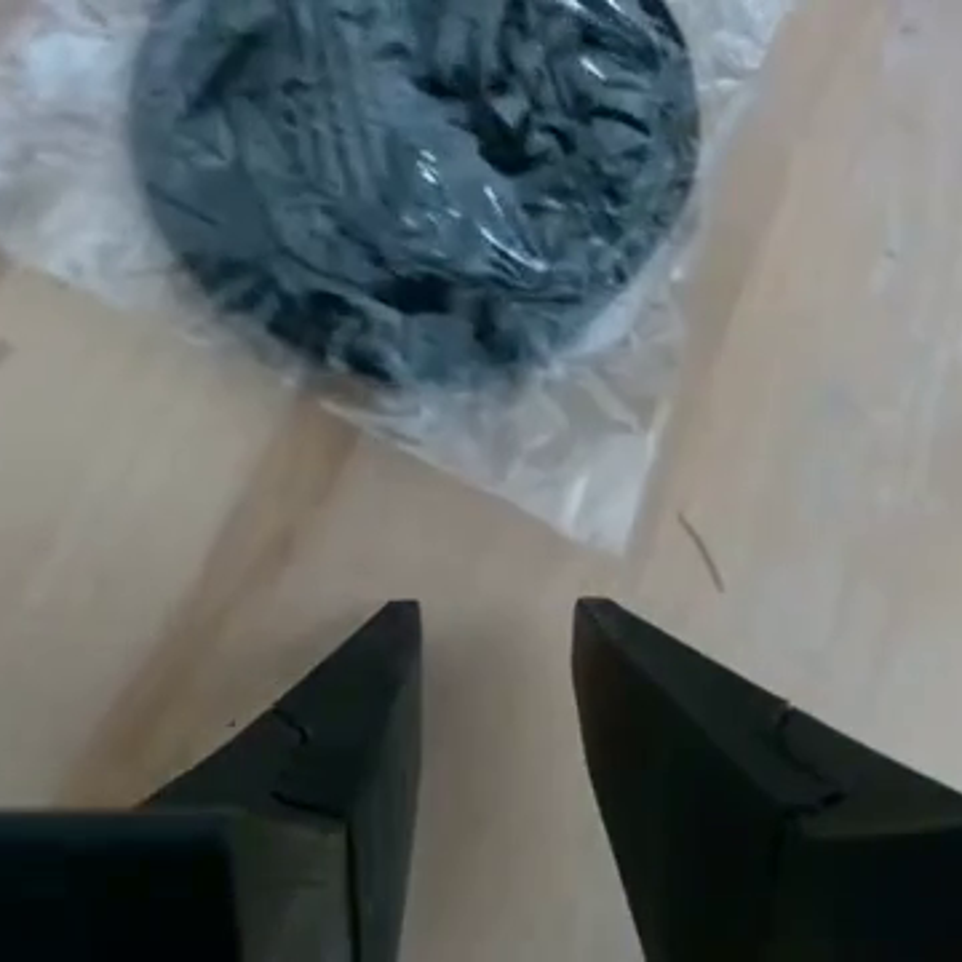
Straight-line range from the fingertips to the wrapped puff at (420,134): 7 centimetres.
